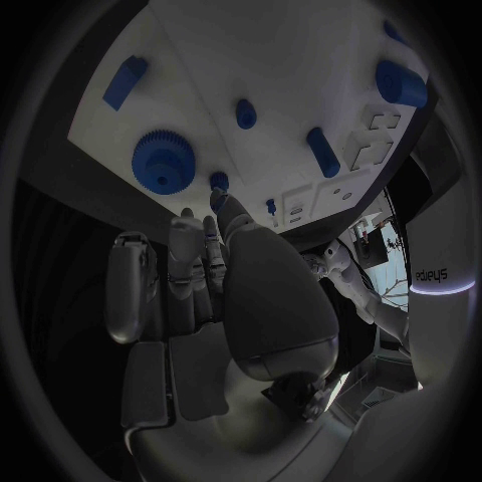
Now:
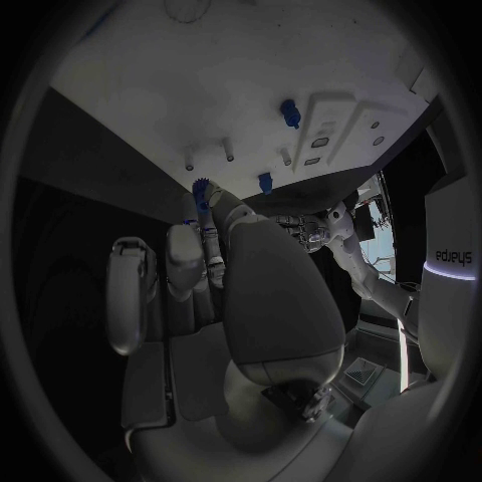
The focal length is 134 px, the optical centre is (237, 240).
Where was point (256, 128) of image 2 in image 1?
[254, 212]
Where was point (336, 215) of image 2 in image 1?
[330, 252]
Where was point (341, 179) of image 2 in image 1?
[332, 220]
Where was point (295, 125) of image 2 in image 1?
[273, 213]
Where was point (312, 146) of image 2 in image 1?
[292, 213]
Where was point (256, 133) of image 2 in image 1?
[254, 214]
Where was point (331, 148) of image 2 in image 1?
[308, 209]
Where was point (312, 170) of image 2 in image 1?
[299, 222]
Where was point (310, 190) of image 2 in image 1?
[306, 231]
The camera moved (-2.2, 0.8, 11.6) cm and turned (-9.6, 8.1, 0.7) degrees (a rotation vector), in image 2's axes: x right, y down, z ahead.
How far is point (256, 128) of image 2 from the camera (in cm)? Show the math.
In image 1: (254, 212)
Lens distortion: too large to triangulate
Depth ≈ 11.2 cm
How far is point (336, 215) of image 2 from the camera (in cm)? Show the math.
In image 1: (330, 252)
Lens distortion: too large to triangulate
Depth ≈ 29.0 cm
